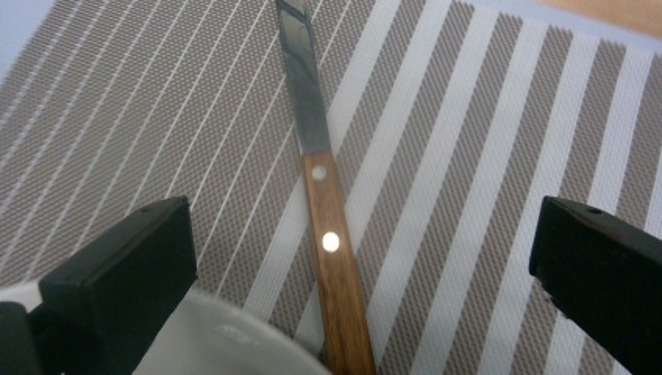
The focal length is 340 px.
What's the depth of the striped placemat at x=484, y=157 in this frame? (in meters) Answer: 0.143 m
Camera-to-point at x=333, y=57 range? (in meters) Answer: 0.156 m
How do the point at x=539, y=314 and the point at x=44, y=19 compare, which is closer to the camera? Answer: The point at x=539, y=314
